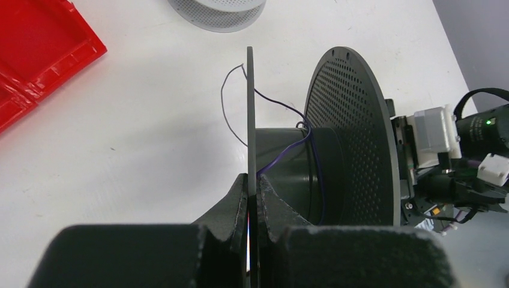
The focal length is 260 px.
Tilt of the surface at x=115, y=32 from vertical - 90 deg
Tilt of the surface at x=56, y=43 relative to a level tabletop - 3 deg
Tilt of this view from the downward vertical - 18 deg
